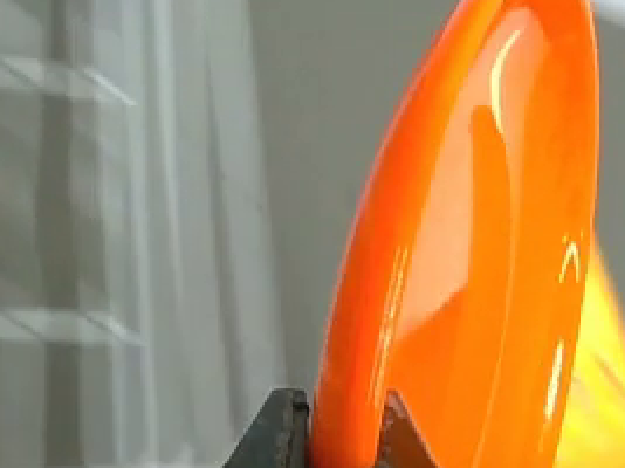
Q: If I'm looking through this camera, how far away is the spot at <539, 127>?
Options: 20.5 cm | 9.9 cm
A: 20.5 cm
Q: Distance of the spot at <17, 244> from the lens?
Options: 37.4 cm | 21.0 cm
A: 37.4 cm
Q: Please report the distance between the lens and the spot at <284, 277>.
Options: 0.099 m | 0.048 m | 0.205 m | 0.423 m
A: 0.423 m
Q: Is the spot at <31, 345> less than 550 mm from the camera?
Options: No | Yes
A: Yes
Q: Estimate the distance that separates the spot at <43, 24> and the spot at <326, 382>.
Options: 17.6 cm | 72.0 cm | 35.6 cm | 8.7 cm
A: 35.6 cm
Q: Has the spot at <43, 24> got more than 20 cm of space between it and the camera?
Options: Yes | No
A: Yes
